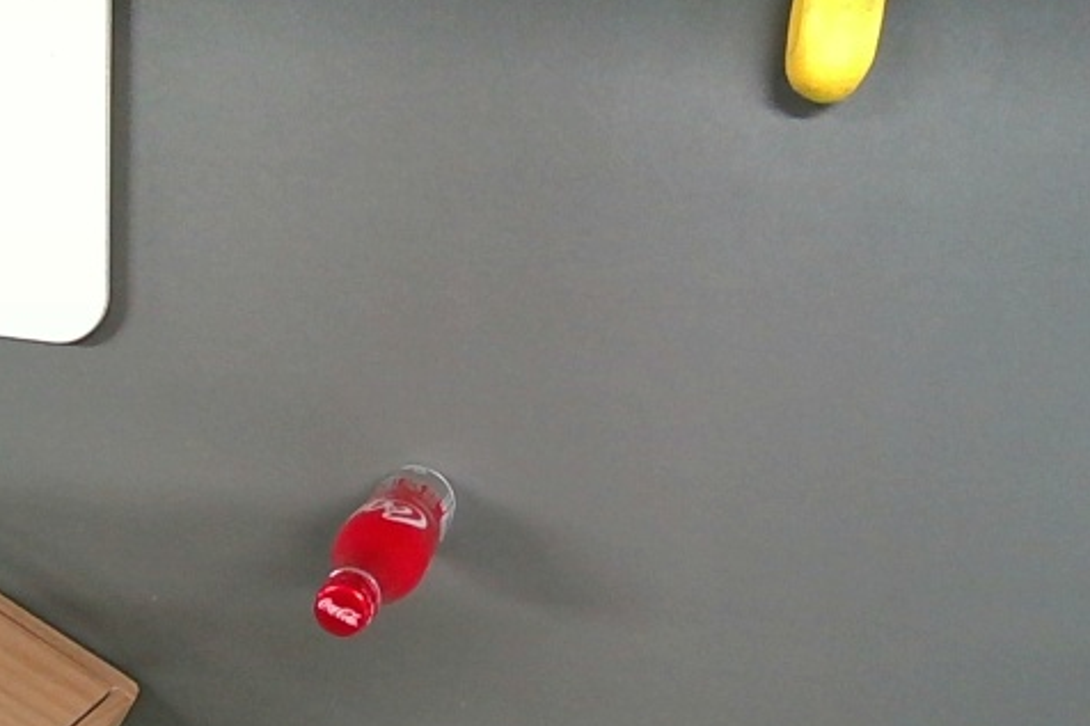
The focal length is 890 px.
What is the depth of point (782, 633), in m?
0.595
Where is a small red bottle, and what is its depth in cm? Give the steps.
Position in the image: (385, 546)
Endpoints: (342, 530), (425, 574)
Apparent size = √((425 − 342)² + (574 − 530)²) = 94 px
Actual size ≈ 5.3 cm
Distance from the camera = focal length × actual size / apparent size = 890 × 5.3 / 94 = 50.2 cm
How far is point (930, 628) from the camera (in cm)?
58.7
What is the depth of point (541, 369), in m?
0.568
